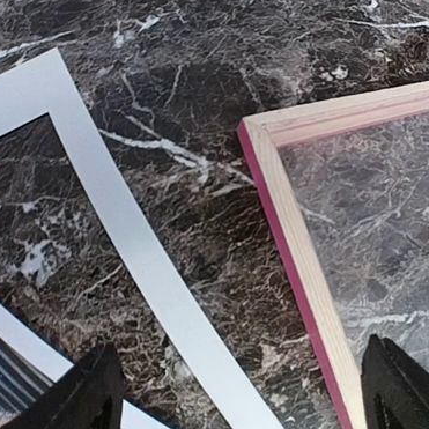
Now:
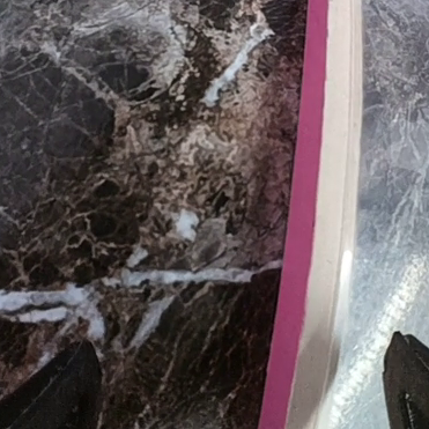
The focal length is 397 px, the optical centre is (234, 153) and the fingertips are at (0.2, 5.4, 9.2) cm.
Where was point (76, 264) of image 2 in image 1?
[211, 151]
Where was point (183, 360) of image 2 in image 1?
[229, 213]
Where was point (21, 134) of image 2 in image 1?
[215, 95]
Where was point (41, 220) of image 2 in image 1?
[206, 128]
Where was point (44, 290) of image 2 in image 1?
[191, 153]
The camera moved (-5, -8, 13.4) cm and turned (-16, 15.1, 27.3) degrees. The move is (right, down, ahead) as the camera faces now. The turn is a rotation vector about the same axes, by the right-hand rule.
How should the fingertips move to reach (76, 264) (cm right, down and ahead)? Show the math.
In image 1: (211, 151)
Lens distortion: noticeable, but triangulation still works here
Corrected for the turn = (211, 151) rotated by (16, -15.1, -27.3) degrees = (76, 76)
Shift in y = 76 - 264 = -188 px
Pixels from centre = 76 - 153 = -77 px
Depth = (focal length * move down - pixels from centre * move ahead) / shift = (397 * (-8) - (-77) * 13.4) / (-188) = (-3176 - (-1031.8)) / (-188) = -2144.2 / (-188) = 11.4 cm
Right of the camera ≈ -4.9 cm
Down from the camera ≈ 3.4 cm
From the fingertips = (right, down, depth) - fingertips = (-4.9, 3.4, 11.4) - (0.2, 5.4, 9.2) = (-5.1, -2.0, 2.2) cm
Is that point where the fingertips would close? no
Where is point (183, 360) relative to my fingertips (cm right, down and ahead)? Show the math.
In image 1: (229, 213)
Lens distortion: too large to triangulate
Estimated depth ≈ 10.9 cm
Right of the camera ≈ -1.5 cm
Down from the camera ≈ 6.3 cm
From the fingertips = (right, down, depth) - fingertips = (-1.5, 6.3, 10.9) - (0.2, 5.4, 9.2) = (-1.7, 0.9, 1.7) cm
Is that point where the fingertips would close? maybe
